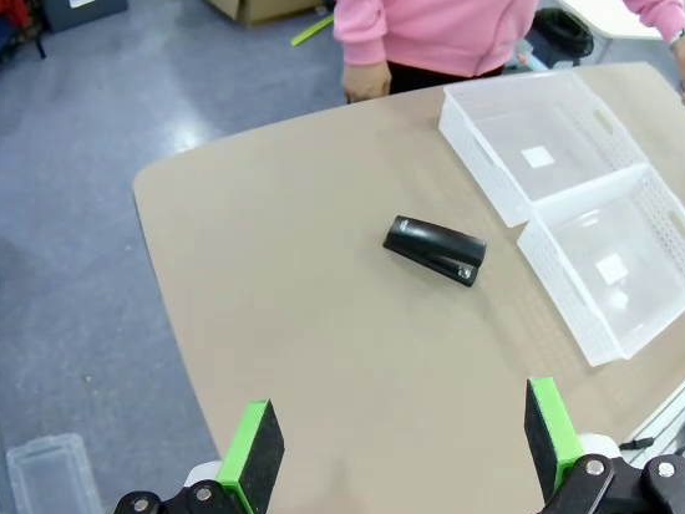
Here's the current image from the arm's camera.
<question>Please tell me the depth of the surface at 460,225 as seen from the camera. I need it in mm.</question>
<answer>It's about 576 millimetres away.</answer>
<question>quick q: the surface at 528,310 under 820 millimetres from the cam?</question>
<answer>Yes</answer>
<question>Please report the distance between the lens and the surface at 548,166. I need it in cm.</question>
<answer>Roughly 65.1 centimetres from the viewpoint.</answer>
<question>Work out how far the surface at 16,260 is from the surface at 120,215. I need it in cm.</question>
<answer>They're about 47.3 centimetres apart.</answer>
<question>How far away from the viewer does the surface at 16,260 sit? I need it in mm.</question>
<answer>Around 1444 millimetres.</answer>
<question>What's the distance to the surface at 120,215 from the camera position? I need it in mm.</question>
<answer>I'd say 1583 millimetres.</answer>
